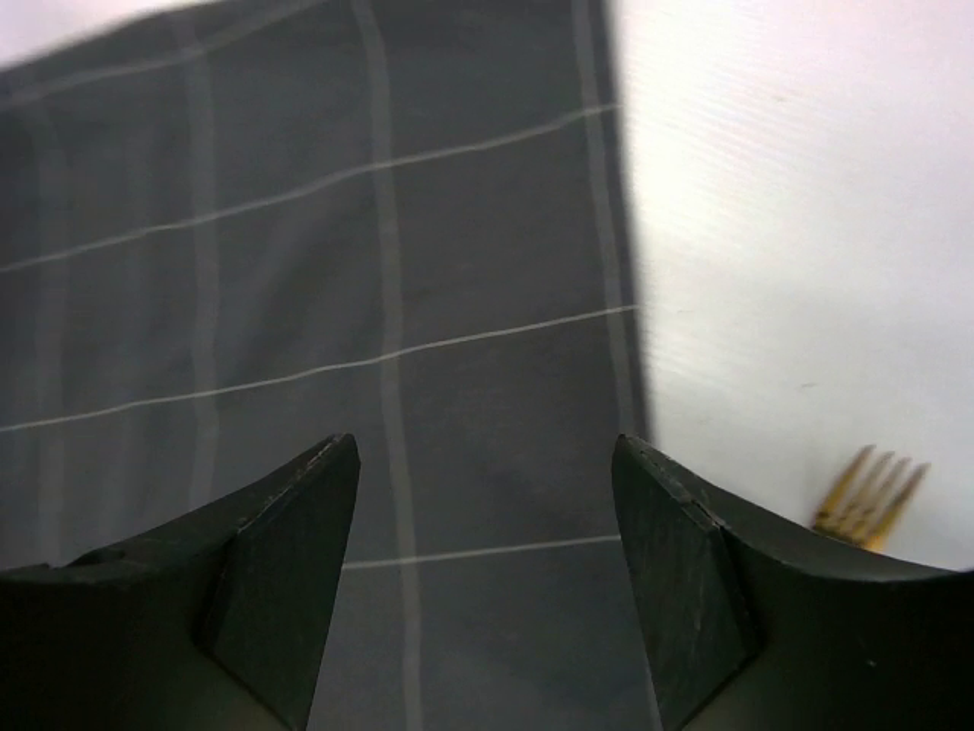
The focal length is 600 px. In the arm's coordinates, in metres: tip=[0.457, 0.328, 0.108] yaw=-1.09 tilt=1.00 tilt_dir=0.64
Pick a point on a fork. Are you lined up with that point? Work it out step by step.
Fork: pixel (863, 518)
Going straight down, the gripper lands at: (543, 444)
Error right in the picture ≈ 0.115 m
Error up in the picture ≈ -0.027 m
Picture right, in the arm's axes = (cos(yaw), sin(yaw)) = (cos(-1.09), sin(-1.09)) = (0.462, -0.887)
Picture up, in the arm's axes = (-sin(yaw), cos(yaw)) = (0.887, 0.462)
Move = error right × picture right + error up × picture up = 0.115 × (0.462, -0.887) + (-0.027) × (0.887, 0.462) = (0.029, -0.114) m
Target = tip + move = (0.457, 0.328) + (0.029, -0.114) = (0.486, 0.214) m
Length of the move = √(0.029² + (-0.114)²) = 0.118 m
Lined up (within 0.02 m)? 0.118 ≥ 0.02, so no
